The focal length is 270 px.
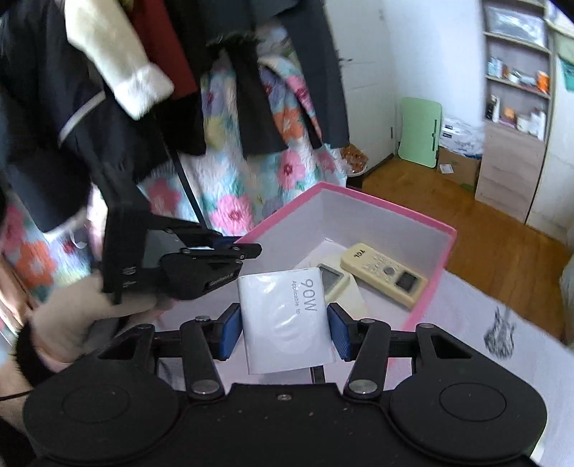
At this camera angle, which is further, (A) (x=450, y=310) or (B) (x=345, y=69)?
(B) (x=345, y=69)

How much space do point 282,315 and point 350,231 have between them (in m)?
0.288

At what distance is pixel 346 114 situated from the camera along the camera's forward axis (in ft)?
2.652

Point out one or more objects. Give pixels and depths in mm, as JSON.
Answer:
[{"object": "pink box", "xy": [448, 244], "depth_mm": 251}, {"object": "white patterned tablecloth", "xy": [499, 331], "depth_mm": 257}]

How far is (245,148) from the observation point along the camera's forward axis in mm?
891

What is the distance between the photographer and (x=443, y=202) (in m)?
1.613

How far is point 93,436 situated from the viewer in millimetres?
33

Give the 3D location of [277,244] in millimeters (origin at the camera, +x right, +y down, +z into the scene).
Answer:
(-11, -6, 358)

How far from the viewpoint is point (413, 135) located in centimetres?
197.0

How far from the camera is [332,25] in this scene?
1175 millimetres

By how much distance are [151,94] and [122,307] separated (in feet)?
1.321

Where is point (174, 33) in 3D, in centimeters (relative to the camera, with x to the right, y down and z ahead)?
(-26.0, -50.4, 43.1)

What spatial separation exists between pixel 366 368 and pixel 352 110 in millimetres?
1893

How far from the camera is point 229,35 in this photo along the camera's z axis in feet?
1.919

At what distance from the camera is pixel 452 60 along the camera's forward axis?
4.243 ft

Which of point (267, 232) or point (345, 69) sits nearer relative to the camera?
point (267, 232)

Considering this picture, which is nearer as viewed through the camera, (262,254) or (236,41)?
(262,254)

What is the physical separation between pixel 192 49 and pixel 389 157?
2.068 metres
